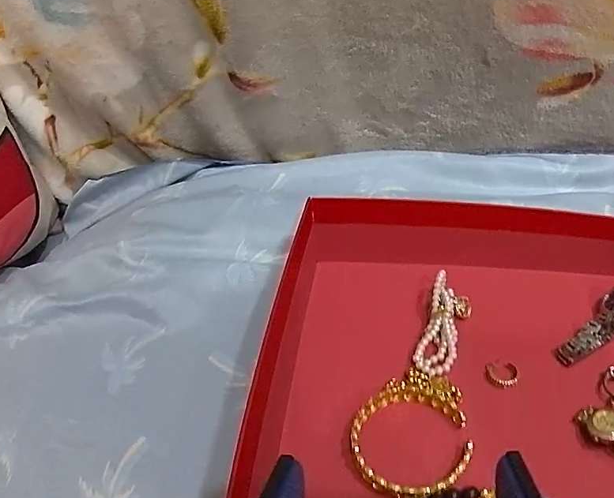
**Guess how far the spot at pixel [372, 311] is from the lens. Round it. Tell me briefly.**
11 inches from the camera.

**Depth reading at the spot at pixel [65, 274]? Round it. Tell me briefly.**
Maybe 13 inches.

**Am I right that the spot at pixel [67, 440] is closer to the camera than the spot at pixel [279, 492], or not? Return a boolean.**
False

**Compute the depth of the spot at pixel [65, 93] in camera coordinates. Round it. Answer in a sentence.**
The spot at pixel [65, 93] sits about 17 inches away.

**Need the closer of the spot at pixel [554, 24] and the spot at pixel [358, 102] to the camera. Answer in a sentence.**
The spot at pixel [554, 24] is closer.

**What distance separates the spot at pixel [372, 311] from the spot at pixel [279, 492]? Round it. Tell me briefly.**
Roughly 8 inches in a straight line.

**Compute the norm of the vector from the spot at pixel [358, 102] to the spot at pixel [67, 440]. Round it. Tell me briefly.**
About 13 inches apart.

